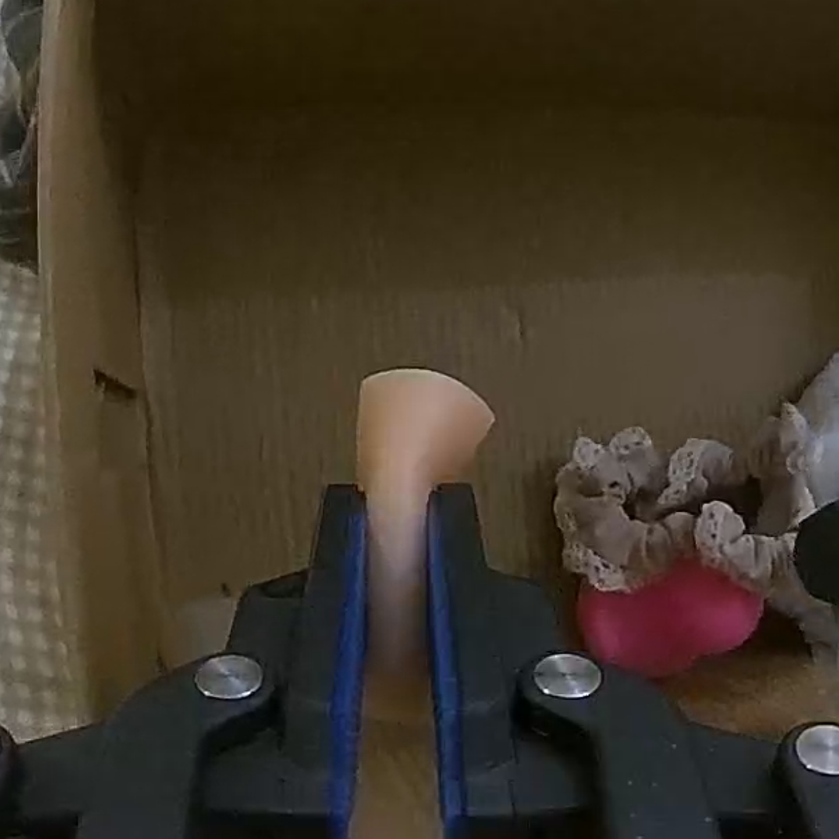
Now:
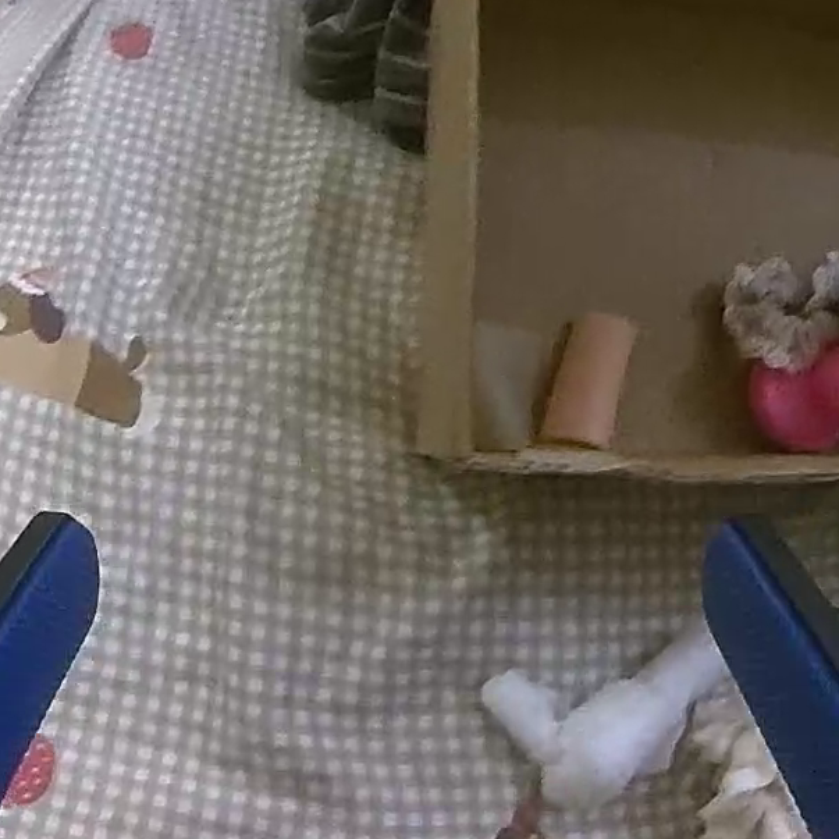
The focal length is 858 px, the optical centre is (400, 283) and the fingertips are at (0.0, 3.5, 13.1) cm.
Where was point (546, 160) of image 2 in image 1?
[280, 351]
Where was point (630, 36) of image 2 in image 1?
[391, 150]
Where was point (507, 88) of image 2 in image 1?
[229, 247]
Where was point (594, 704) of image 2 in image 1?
out of view
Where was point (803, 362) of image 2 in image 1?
[643, 582]
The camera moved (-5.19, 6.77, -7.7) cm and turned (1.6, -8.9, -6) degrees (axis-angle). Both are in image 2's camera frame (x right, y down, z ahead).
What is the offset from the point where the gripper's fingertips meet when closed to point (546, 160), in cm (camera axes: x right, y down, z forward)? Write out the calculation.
Same point in image 1: (280, 351)
Lens distortion: small
Corrected for the turn = (280, 351) rotated by (-1.6, 8.9, 6) degrees = (406, 368)
Parallax in y = 368 - 160 = 208 px
Pixels from centre = 368 - 283 = 85 px
Depth = (focal length × move down - pixels from centre × move ahead) / parallax = (858 × 6.77 - 85 × (-7.7)) / 208 = (5808.66 - (-654.5)) / 208 = 6463.16 / 208 = 31.1 cm
Right of the camera = (x - centre x) × depth / focal length = (546 - 400) × 31.1 / 858 = 5.3 cm
Down from the camera = (y - centre y) × depth / focal length = (160 - 283) × 31.1 / 858 = -4.5 cm
From the fingertips = (right, down, depth) - fingertips = (5.3, -4.5, 31.1) - (0.0, 3.5, 13.1) = (5.3, -8.0, 18.0) cm
Would closing now pinch that exact spot? no
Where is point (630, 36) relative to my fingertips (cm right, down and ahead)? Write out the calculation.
Same point in image 1: (391, 150)
Lens distortion: too large to triangulate
Depth by eye ≈ 32.2 cm
Right of the camera ≈ 9.2 cm
Down from the camera ≈ -9.8 cm
From the fingertips = (right, down, depth) - fingertips = (9.2, -9.8, 32.2) - (0.0, 3.5, 13.1) = (9.2, -13.3, 19.1) cm
Would closing now pinch that exact spot? no
